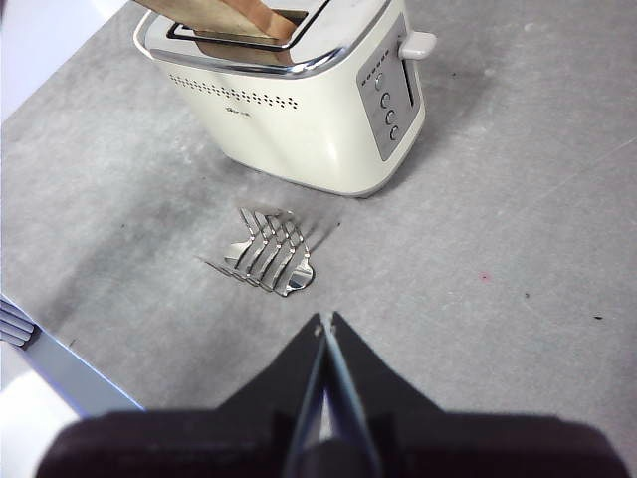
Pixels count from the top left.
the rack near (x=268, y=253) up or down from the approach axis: down
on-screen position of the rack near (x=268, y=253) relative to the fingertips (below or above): above
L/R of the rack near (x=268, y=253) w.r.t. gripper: left
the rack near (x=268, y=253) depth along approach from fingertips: 13.6 in
